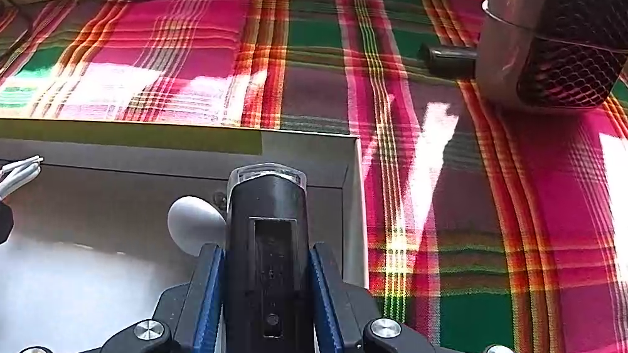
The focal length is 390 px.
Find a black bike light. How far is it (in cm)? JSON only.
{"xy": [265, 294], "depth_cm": 10.1}
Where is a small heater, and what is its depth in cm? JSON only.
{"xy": [565, 5], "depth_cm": 13.6}
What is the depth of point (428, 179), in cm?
17.6
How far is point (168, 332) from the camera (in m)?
0.076
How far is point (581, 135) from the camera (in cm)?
19.3
